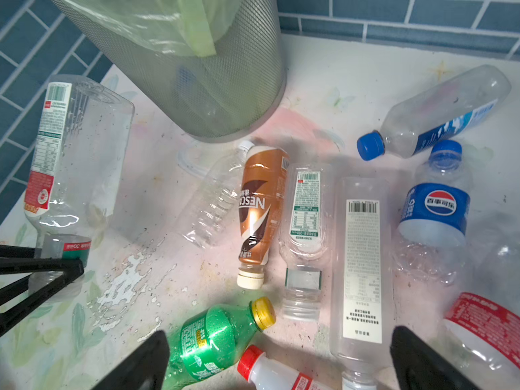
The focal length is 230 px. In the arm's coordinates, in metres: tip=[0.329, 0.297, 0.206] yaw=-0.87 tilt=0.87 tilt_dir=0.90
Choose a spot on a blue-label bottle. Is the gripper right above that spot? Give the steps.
Blue-label bottle: at (438, 209)
Where the gripper would land: (309, 321)
Offset right in the picture ≈ 0.133 m
Offset up in the picture ≈ 0.094 m
Picture right, in the arm's axes = (cos(yaw), sin(yaw)) = (cos(-0.87), sin(-0.87)) = (0.645, -0.764)
Picture up, in the arm's axes = (-sin(yaw), cos(yaw)) = (0.764, 0.645)
Move = offset right * picture right + offset up * picture up = 0.133 * (0.645, -0.764) + 0.094 * (0.764, 0.645) = (0.158, -0.041) m
Target = tip + move = (0.329, 0.297) + (0.158, -0.041) = (0.487, 0.256) m
Length of the move = sqrt(0.158^2 + (-0.041)^2) = 0.163 m
Lined up (within 0.02 m)? 0.163 >= 0.02, so no
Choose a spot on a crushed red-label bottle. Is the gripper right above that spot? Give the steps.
Crushed red-label bottle: at (493, 331)
Where the gripper would land: (309, 321)
Offset right in the picture ≈ 0.150 m
Offset up in the picture ≈ -0.007 m
Picture right, in the arm's axes = (cos(yaw), sin(yaw)) = (cos(-0.87), sin(-0.87)) = (0.645, -0.764)
Picture up, in the arm's axes = (-sin(yaw), cos(yaw)) = (0.764, 0.645)
Move = offset right * picture right + offset up * picture up = 0.150 * (0.645, -0.764) + (-0.007) * (0.764, 0.645) = (0.091, -0.119) m
Target = tip + move = (0.329, 0.297) + (0.091, -0.119) = (0.420, 0.178) m
Length of the move = sqrt(0.091^2 + (-0.119)^2) = 0.150 m
Lined up (within 0.02 m)? 0.150 >= 0.02, so no
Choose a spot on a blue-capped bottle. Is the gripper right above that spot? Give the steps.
Blue-capped bottle: at (438, 111)
Where the gripper would land: (309, 321)
Offset right in the picture ≈ 0.161 m
Offset up in the picture ≈ 0.205 m
Picture right, in the arm's axes = (cos(yaw), sin(yaw)) = (cos(-0.87), sin(-0.87)) = (0.645, -0.764)
Picture up, in the arm's axes = (-sin(yaw), cos(yaw)) = (0.764, 0.645)
Move = offset right * picture right + offset up * picture up = 0.161 * (0.645, -0.764) + 0.205 * (0.764, 0.645) = (0.260, 0.009) m
Target = tip + move = (0.329, 0.297) + (0.260, 0.009) = (0.589, 0.306) m
Length of the move = sqrt(0.260^2 + 0.009^2) = 0.260 m
Lined up (within 0.02 m)? 0.260 >= 0.02, so no
